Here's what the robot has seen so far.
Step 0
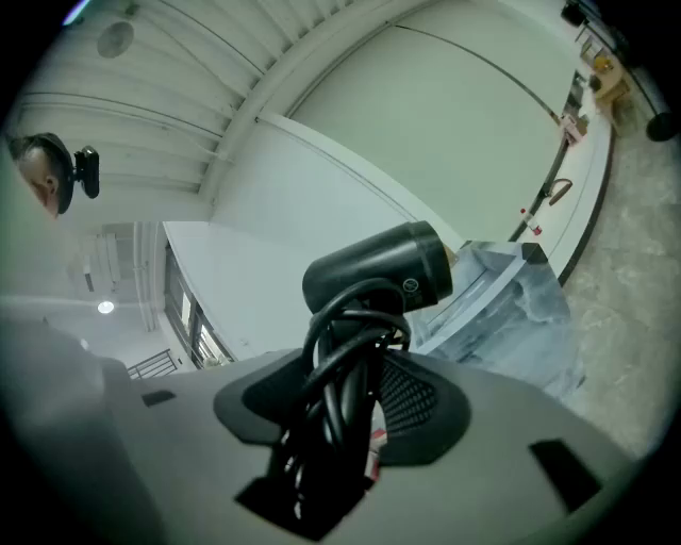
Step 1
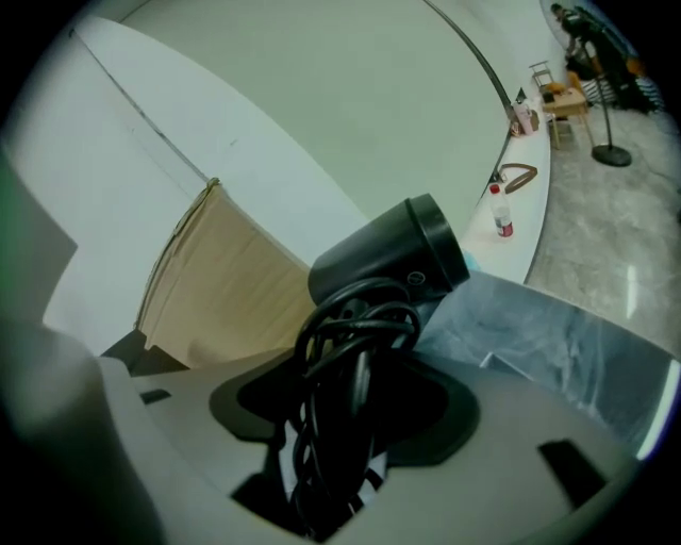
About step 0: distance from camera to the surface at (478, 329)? Estimated at 0.324 metres.
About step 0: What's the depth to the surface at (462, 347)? Roughly 0.350 metres.
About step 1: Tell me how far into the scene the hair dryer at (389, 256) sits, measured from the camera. 0.097 metres or so.
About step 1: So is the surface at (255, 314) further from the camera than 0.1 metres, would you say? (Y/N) Y
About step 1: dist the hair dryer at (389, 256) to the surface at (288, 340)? Approximately 0.141 metres.
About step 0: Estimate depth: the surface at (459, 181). The camera is 0.818 metres from the surface at (459, 181).
